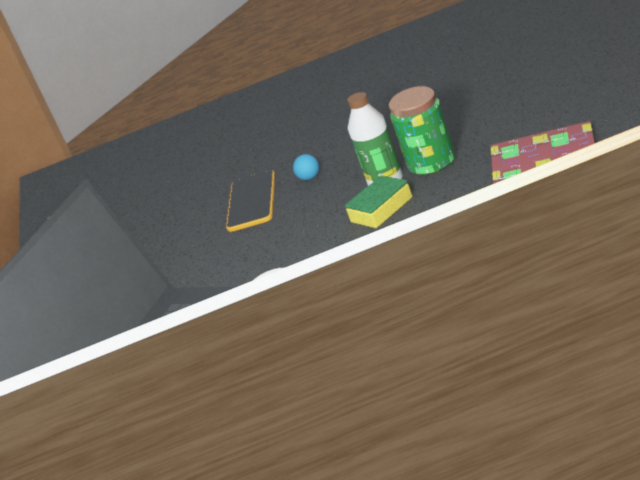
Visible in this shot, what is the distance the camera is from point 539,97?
2.09 metres

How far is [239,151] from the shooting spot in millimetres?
2290

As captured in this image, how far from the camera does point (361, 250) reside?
3.537 feet

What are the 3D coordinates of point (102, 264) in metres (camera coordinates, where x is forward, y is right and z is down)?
(1.847, -0.317, 0.036)

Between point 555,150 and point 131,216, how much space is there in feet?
2.47

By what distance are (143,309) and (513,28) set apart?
920 millimetres

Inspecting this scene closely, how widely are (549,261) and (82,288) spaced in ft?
2.87

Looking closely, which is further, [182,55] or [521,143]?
[182,55]

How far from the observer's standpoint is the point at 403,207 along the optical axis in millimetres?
1940

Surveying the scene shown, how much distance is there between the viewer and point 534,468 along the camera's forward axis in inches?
48.43

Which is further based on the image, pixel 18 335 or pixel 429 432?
pixel 18 335

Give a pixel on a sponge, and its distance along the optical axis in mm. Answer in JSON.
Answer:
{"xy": [378, 201], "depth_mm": 1914}

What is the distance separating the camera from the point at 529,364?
46.08 inches

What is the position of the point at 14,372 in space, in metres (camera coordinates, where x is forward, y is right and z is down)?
(1.680, -0.405, 0.175)

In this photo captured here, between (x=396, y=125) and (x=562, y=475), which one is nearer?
(x=562, y=475)

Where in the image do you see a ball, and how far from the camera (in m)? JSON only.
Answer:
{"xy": [306, 167], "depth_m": 2.085}

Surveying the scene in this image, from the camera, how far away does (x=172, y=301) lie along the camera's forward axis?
6.253 feet

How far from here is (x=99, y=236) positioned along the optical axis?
1.86 metres

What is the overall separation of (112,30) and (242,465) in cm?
397.0
